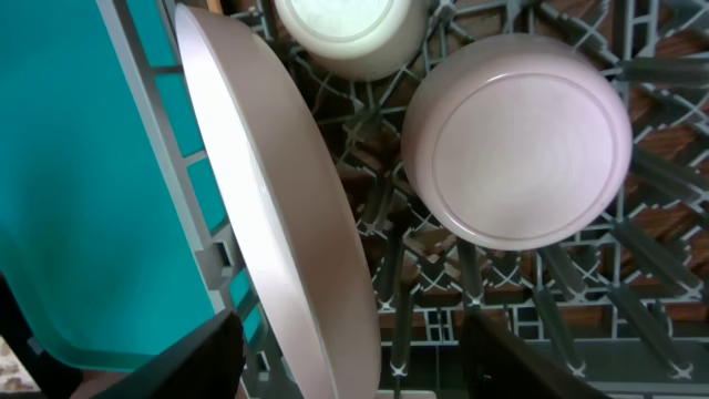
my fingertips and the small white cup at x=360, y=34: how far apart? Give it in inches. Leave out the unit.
4.5
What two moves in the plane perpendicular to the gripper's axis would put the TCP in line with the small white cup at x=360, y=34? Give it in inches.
right 0.1, up 2.8
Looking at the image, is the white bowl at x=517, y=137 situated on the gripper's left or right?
right
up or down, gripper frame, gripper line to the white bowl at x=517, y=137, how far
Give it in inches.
up 1.1
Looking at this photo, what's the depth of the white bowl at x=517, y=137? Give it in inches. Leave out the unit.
6.6
